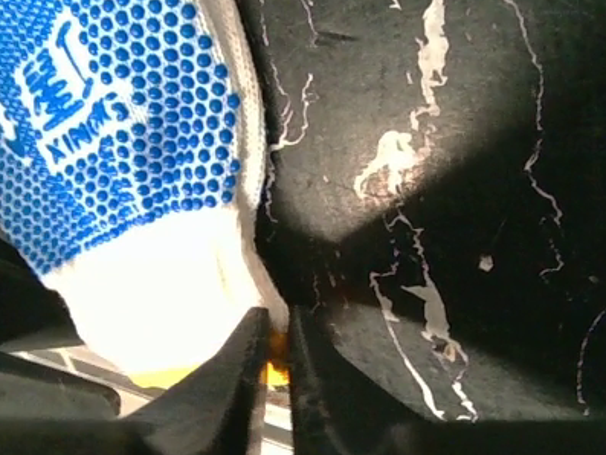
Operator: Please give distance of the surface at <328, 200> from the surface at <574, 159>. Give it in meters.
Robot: 0.057 metres
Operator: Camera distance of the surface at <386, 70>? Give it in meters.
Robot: 0.122 metres
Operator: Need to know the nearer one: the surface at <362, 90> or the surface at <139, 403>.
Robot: the surface at <362, 90>
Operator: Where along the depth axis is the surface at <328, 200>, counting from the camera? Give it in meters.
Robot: 0.146 metres
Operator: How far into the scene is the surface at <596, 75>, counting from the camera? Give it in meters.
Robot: 0.101 metres
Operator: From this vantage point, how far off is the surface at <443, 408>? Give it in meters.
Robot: 0.153 metres
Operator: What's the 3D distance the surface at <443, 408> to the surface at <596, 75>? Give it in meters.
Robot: 0.090 metres
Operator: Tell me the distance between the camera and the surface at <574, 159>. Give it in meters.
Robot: 0.108 metres
